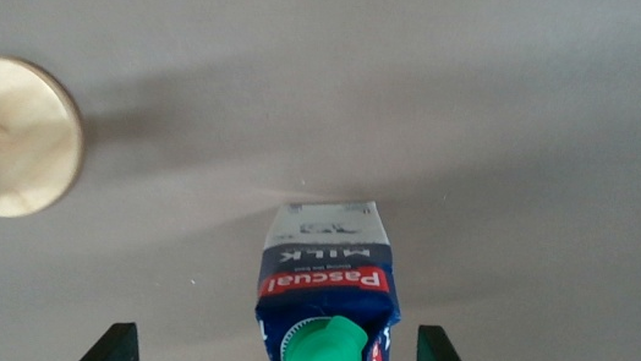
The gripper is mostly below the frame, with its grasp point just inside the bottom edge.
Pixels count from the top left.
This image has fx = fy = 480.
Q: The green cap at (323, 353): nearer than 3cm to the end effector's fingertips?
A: Yes
